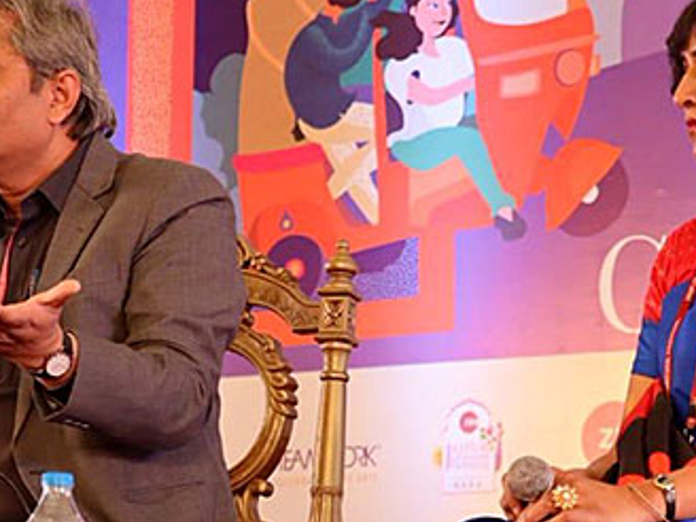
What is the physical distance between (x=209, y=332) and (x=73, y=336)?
0.48 m

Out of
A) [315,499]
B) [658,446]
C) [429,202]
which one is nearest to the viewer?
[658,446]

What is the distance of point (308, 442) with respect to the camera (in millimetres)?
7199

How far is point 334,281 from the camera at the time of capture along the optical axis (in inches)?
228

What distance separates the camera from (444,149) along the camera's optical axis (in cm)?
697

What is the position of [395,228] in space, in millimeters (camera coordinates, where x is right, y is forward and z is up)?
(88, 7032, 60)

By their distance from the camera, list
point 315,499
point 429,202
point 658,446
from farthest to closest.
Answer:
point 429,202
point 315,499
point 658,446

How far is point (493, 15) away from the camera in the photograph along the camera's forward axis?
22.8 ft

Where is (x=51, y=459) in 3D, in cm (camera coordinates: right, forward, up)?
(-36, 467, -24)

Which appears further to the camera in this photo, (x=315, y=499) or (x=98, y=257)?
(x=315, y=499)

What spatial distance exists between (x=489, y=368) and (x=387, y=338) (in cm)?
26

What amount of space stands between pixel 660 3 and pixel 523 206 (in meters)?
0.45

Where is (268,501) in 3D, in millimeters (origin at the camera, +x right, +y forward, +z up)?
(-150, 7213, -453)

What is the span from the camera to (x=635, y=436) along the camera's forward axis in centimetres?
462

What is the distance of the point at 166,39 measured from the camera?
763 centimetres

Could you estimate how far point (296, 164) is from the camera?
7.27 m

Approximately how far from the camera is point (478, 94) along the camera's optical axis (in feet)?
22.7

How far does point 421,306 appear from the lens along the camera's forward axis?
6.95 m

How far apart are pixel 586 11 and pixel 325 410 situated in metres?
1.27

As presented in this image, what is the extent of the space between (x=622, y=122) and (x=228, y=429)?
44.7 inches

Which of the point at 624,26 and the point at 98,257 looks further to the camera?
the point at 624,26

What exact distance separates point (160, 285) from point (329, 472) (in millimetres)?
1022

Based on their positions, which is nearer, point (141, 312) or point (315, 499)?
point (141, 312)
